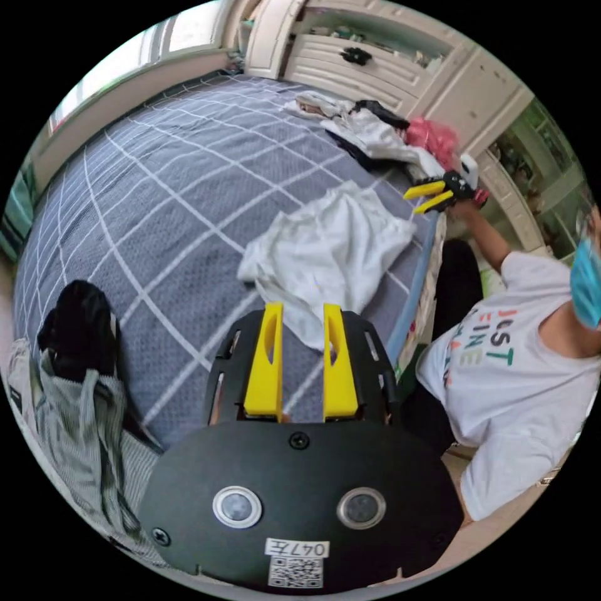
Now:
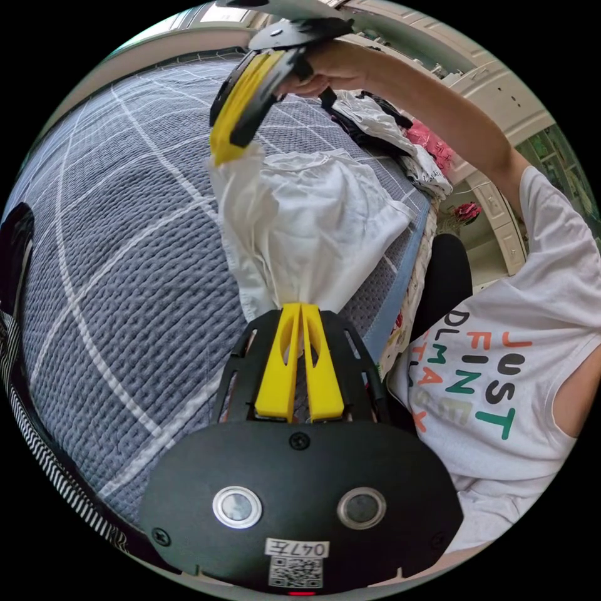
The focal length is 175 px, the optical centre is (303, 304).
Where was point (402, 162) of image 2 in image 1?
[408, 171]
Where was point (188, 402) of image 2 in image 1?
[292, 397]
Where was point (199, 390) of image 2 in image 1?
[298, 389]
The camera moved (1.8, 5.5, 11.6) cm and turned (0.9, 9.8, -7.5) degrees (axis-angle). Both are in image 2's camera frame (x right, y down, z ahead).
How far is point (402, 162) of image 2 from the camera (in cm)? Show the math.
Same point in image 1: (408, 171)
Lens distortion: too large to triangulate
Depth by eye ≈ 44.4 cm
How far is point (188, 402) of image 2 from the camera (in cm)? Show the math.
Same point in image 1: (292, 397)
Lens distortion: too large to triangulate
Depth by eye ≈ 10.7 cm
